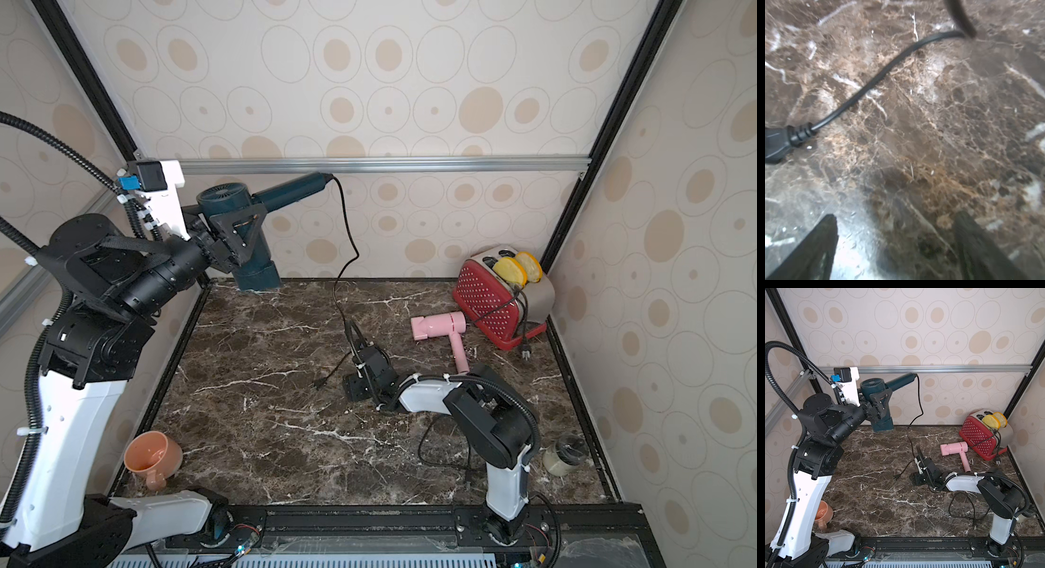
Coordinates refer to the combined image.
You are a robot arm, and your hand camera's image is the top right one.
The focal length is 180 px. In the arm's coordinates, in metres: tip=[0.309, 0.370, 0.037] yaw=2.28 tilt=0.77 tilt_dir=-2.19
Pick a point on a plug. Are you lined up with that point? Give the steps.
Plug: pixel (774, 145)
Spot straight below the gripper: (904, 213)
Offset right in the picture ≈ -0.102 m
Offset up in the picture ≈ 0.043 m
Picture right, in the arm's axes = (cos(yaw), sin(yaw)) = (cos(2.28), sin(2.28)) = (-0.651, 0.759)
Picture up, in the arm's axes = (-sin(yaw), cos(yaw)) = (-0.759, -0.651)
Move = offset right × picture right + offset up × picture up = -0.102 × (-0.651, 0.759) + 0.043 × (-0.759, -0.651) = (0.034, -0.105) m
New position = tip + move = (0.309, 0.370) + (0.034, -0.105) = (0.343, 0.265) m
Distance to move = √(0.034² + (-0.105)²) = 0.110 m
Lined up (within 0.02 m)? 0.110 ≥ 0.02, so no
